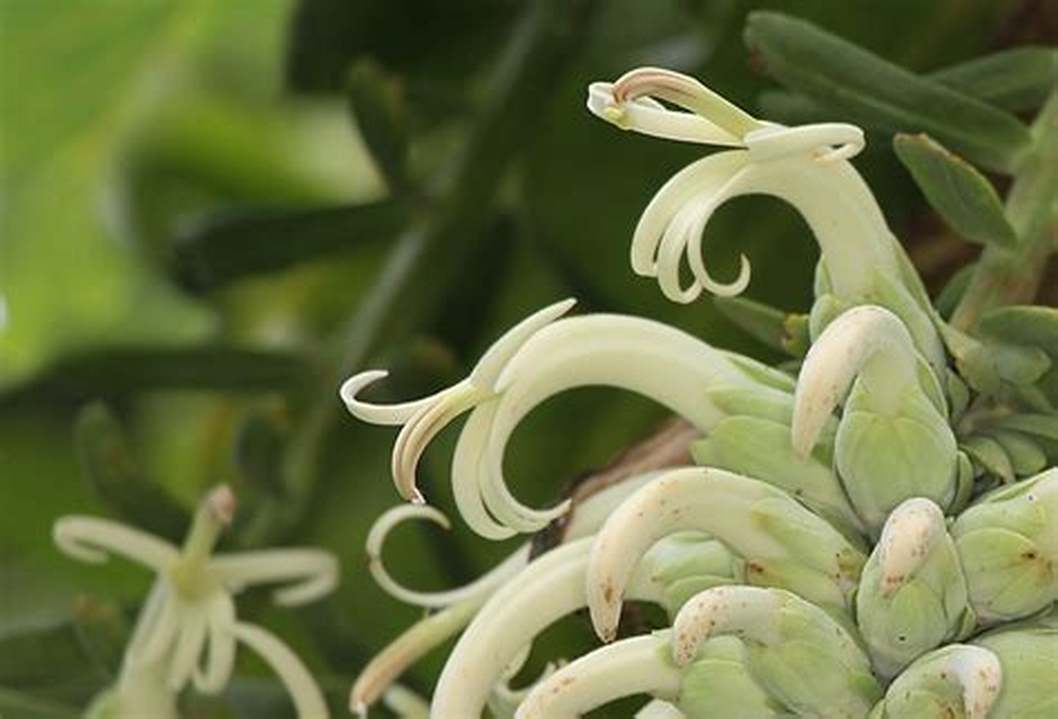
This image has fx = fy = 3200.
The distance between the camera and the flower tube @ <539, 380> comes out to 19.1cm.
